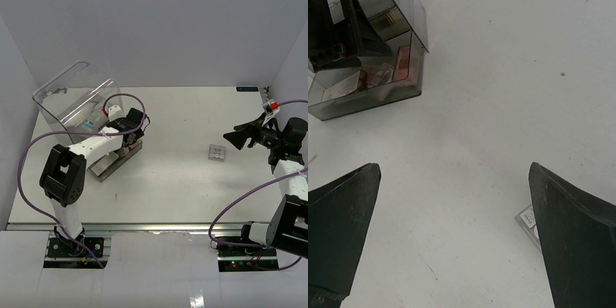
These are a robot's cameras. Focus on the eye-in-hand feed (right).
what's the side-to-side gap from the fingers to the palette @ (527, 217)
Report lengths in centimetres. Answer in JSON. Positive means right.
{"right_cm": 7.8}
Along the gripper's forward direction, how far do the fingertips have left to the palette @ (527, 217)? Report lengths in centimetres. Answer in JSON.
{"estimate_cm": 5.7}
